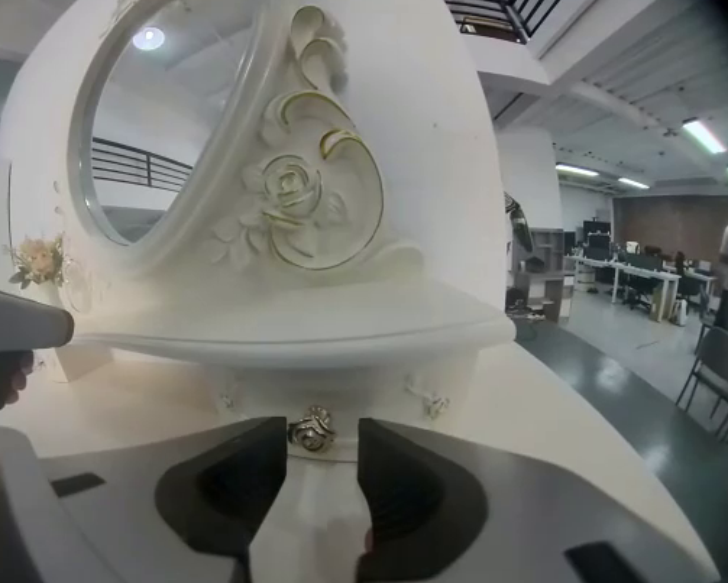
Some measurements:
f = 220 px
Question: Which of the spot at pixel column 306, row 356 and the spot at pixel column 175, row 304 is at the front, depth-wise?
Answer: The spot at pixel column 306, row 356.

Question: From this vantage point, how far off is the spot at pixel column 442, row 243 (cm)?
Answer: Approx. 23.4 centimetres.

Question: How far off is the spot at pixel column 442, row 243 from the spot at pixel column 484, row 188 (cm)?
Answer: Approx. 8.4 centimetres.

Question: Guess how far the spot at pixel column 434, row 272 is from the lens. Use cm.
Answer: Approx. 23.8 centimetres.

Question: What's the camera depth reading for the spot at pixel column 309, row 266 (cm)?
Answer: Approx. 20.7 centimetres.

